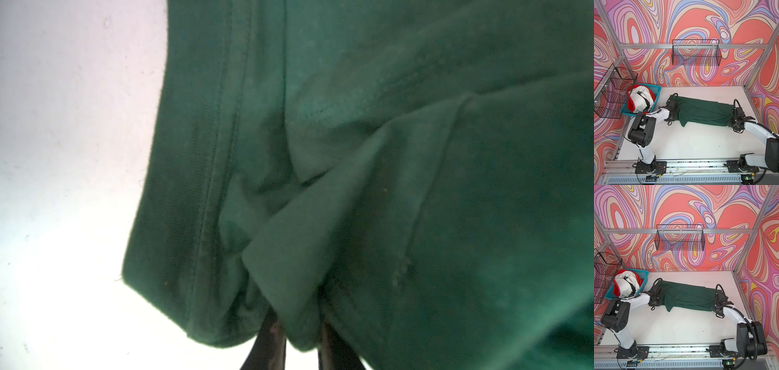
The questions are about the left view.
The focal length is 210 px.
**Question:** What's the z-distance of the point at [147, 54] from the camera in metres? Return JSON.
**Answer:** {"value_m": 0.087}

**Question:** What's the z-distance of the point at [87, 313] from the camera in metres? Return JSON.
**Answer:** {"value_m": 0.103}

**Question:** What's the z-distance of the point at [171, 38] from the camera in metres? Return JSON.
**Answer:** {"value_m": 0.085}

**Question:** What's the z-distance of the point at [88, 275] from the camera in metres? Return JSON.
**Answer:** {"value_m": 0.101}

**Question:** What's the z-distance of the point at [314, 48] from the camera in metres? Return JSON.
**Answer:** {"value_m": 0.074}

